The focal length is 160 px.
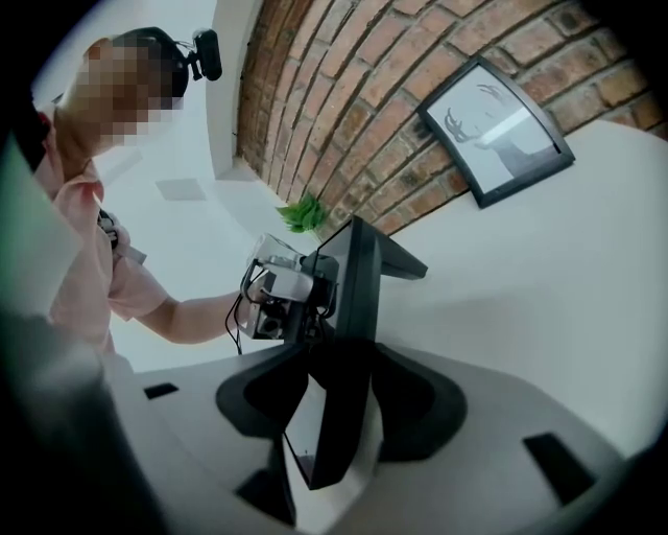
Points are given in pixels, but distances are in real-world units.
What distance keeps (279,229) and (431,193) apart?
531mm

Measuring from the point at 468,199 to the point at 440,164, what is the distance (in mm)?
84

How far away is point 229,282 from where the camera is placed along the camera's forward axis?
58.2 centimetres

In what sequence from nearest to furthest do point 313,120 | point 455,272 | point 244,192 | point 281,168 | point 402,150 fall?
point 455,272, point 402,150, point 313,120, point 281,168, point 244,192

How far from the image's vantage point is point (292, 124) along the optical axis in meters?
0.344

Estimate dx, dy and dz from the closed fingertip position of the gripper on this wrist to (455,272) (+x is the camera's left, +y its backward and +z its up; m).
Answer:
(-0.150, -0.059, 0.046)

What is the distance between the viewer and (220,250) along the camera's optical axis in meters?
0.594

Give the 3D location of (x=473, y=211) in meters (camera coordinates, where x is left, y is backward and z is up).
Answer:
(-0.210, -0.193, 0.085)

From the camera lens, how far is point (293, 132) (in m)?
0.361

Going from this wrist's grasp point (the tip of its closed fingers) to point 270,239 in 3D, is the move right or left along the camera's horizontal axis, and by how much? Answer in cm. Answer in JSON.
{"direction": "left", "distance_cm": 9.1}

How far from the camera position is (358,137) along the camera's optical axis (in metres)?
0.291

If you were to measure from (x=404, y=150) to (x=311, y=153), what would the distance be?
259 millimetres

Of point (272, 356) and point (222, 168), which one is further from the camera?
point (222, 168)

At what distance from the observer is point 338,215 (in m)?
0.503

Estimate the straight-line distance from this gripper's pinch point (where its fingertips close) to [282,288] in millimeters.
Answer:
71

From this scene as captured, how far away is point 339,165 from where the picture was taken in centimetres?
37.0

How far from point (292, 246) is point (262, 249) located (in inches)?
16.07

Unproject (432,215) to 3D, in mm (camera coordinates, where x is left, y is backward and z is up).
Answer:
(-207, -307, 111)

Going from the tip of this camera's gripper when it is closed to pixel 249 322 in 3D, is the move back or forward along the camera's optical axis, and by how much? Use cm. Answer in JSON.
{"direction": "forward", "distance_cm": 8.4}

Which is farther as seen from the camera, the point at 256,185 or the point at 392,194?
the point at 256,185

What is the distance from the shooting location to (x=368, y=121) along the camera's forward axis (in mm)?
254

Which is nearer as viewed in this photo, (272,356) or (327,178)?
(272,356)

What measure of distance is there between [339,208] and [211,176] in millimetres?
582

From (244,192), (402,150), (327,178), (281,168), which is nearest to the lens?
(402,150)

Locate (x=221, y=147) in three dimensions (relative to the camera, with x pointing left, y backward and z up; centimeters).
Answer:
(44.0, -42.7, 44.8)

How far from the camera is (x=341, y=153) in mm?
341

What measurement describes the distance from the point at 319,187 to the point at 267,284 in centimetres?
40.6
